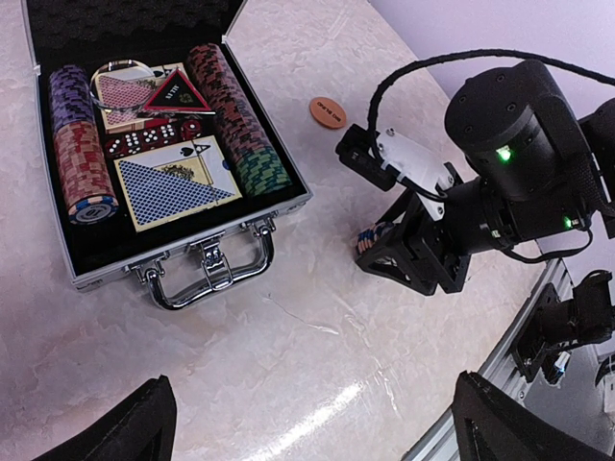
How far off is the spot at pixel column 285, row 397 from whoever took this picture?
Along the camera's viewing axis, the spot at pixel column 285, row 397 is 25 cm out.

Tell which is farther away: the spot at pixel column 361, row 312 or the spot at pixel column 256, row 333.
In this photo, of the spot at pixel column 361, row 312 and the spot at pixel column 256, row 333, the more distant one is the spot at pixel column 361, row 312.

depth of the spot at pixel column 87, row 153
The spot at pixel column 87, row 153 is at a depth of 21 cm.

From the spot at pixel column 87, row 153, how far is the spot at pixel column 524, row 83?
The actual distance between the spot at pixel column 87, row 153 and the spot at pixel column 524, row 83 is close to 28 cm.

Find which of the spot at pixel column 375, row 200 and the spot at pixel column 97, row 338 lies farther from the camera.
Between the spot at pixel column 97, row 338 and the spot at pixel column 375, row 200, the one that lies farther from the camera is the spot at pixel column 375, row 200.

Depth to the spot at pixel column 524, row 83, please.
The distance from the camera to the spot at pixel column 524, row 83 is 14 cm.

Determine the distance from the spot at pixel column 375, row 200 to the spot at pixel column 97, row 338.
The distance separating the spot at pixel column 375, row 200 and the spot at pixel column 97, row 338 is roughly 30 cm.

